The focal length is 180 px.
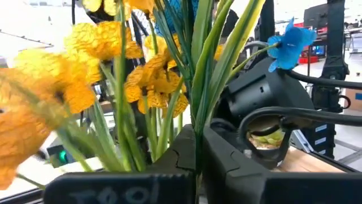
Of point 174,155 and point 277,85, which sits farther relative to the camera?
point 277,85

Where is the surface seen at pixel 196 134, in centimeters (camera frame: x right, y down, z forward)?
(0.7, 1.6, 9.2)

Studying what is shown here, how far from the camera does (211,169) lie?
74mm

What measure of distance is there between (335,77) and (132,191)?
687 mm

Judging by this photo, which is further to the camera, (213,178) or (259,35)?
(259,35)

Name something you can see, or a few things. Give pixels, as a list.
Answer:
- blue flowers [291, 42]
- yellow flowers [150, 85]

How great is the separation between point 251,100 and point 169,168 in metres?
0.16

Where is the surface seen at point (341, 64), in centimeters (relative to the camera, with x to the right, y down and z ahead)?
(46.8, -11.5, 53.4)

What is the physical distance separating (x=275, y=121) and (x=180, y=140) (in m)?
0.17

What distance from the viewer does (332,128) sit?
560 millimetres

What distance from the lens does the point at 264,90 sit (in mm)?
188

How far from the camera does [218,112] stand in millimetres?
237

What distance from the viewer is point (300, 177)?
3.5 centimetres

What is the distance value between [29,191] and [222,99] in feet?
1.53

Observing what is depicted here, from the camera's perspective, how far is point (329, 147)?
1.871 feet

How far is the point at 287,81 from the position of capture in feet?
0.62

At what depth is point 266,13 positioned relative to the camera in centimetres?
42.8
